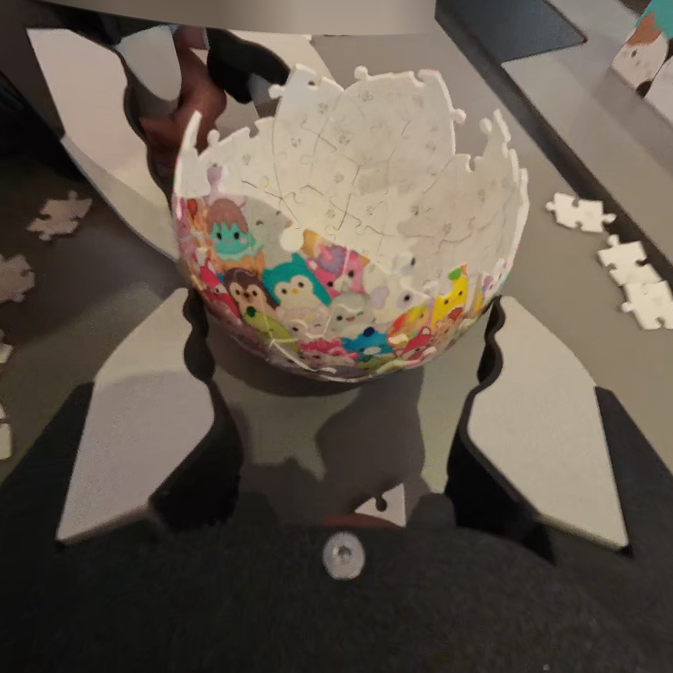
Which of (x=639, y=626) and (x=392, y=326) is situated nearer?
(x=639, y=626)

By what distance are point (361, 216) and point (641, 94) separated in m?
0.288

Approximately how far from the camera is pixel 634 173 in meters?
0.235

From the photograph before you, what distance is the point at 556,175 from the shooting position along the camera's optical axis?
236 millimetres

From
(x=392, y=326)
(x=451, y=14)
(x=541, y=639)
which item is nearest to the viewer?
(x=541, y=639)

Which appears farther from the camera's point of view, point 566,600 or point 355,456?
point 355,456

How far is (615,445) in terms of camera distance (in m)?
0.069

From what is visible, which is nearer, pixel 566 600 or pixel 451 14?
pixel 566 600

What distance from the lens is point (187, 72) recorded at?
0.175 m

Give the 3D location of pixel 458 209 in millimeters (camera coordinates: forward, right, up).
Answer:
(142, 52, 54)

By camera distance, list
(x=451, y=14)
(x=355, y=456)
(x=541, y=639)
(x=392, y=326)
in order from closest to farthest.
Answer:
1. (x=541, y=639)
2. (x=392, y=326)
3. (x=355, y=456)
4. (x=451, y=14)

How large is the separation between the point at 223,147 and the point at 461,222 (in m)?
0.098

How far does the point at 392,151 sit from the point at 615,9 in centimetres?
36.7

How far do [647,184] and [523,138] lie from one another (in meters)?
0.091

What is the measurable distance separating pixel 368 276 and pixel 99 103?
12.6 cm

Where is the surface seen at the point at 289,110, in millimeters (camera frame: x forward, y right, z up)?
(143, -19, 97)

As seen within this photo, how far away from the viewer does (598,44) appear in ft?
0.938

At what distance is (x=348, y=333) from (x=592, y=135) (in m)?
0.287

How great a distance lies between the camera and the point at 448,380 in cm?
18.8

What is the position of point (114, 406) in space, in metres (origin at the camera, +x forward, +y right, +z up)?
(0.078, -0.048, -0.015)

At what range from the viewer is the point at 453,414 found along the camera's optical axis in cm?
18.2

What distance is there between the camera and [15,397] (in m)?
0.190

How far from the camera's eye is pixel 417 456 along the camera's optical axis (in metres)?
0.176
